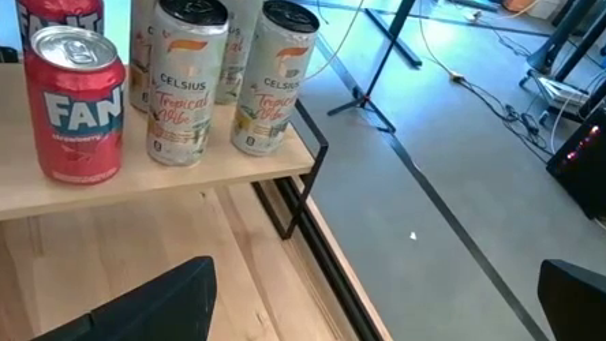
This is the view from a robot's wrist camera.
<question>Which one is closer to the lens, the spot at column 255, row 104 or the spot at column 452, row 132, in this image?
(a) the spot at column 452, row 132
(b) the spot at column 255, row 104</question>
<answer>(b) the spot at column 255, row 104</answer>
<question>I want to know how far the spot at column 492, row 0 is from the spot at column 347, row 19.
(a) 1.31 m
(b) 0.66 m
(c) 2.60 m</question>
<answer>(c) 2.60 m</answer>
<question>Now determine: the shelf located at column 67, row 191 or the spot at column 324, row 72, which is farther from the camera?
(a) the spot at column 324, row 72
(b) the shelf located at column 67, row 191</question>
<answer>(a) the spot at column 324, row 72</answer>
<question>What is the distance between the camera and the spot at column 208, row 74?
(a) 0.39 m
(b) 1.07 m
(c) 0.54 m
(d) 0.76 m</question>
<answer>(a) 0.39 m</answer>
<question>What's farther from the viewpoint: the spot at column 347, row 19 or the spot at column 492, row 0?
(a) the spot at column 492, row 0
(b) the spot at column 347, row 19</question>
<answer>(a) the spot at column 492, row 0</answer>
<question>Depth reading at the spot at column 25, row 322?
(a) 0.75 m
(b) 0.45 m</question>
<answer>(b) 0.45 m</answer>
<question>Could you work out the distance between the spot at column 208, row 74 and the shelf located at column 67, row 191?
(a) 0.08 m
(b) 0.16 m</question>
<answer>(b) 0.16 m</answer>
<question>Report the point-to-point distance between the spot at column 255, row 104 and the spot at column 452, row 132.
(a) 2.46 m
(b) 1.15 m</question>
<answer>(a) 2.46 m</answer>
